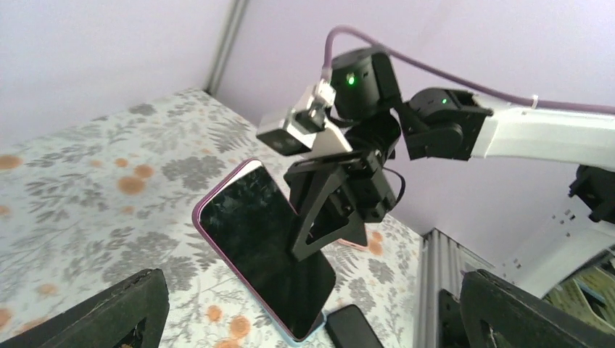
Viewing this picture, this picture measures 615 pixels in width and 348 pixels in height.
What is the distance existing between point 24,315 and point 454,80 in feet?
2.50

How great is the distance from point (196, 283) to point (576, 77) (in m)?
0.78

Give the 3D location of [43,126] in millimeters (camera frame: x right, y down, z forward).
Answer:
(-423, -74, 494)

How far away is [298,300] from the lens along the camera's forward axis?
25.9cm

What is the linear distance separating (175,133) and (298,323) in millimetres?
523

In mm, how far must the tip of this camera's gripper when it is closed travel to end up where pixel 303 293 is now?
182

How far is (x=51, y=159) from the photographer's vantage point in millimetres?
479

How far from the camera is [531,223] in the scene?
76.3 centimetres

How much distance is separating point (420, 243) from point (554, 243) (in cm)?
39.3

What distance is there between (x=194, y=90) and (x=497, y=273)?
0.77m

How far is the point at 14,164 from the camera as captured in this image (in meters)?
0.45

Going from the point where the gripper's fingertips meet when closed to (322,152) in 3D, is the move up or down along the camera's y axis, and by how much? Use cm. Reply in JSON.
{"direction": "up", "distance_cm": 5.4}

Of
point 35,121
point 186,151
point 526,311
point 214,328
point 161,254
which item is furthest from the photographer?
point 186,151

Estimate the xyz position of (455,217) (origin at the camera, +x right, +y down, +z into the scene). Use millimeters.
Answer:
(384, 115, 817)

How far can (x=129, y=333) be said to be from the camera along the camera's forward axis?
80 millimetres

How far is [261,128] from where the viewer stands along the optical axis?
11.12 inches

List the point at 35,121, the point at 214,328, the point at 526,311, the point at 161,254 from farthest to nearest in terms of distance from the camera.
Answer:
the point at 35,121
the point at 161,254
the point at 214,328
the point at 526,311

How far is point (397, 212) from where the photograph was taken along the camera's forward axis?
0.87 meters

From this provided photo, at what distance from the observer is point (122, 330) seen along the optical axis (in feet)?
0.24

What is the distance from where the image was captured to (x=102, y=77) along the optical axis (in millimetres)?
541

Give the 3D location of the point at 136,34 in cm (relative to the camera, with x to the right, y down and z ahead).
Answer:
(-30.6, -24.6, 55.2)

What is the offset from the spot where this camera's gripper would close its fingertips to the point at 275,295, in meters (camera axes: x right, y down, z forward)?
(-0.027, 0.060, 0.147)

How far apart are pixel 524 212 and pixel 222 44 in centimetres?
86.1

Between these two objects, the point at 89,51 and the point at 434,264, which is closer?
the point at 89,51

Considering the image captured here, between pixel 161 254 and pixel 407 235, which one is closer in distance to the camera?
pixel 161 254

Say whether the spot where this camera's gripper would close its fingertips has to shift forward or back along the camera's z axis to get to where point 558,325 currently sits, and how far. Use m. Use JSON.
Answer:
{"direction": "back", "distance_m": 0.036}

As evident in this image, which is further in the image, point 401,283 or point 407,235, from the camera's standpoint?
point 407,235
